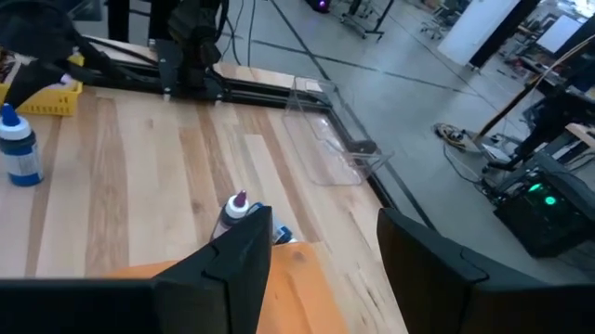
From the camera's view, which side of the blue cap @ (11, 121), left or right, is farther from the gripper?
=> Left.
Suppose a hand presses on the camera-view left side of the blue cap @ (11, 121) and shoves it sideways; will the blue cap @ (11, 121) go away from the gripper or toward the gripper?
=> Toward the gripper.
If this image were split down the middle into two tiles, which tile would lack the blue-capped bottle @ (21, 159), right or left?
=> Right.
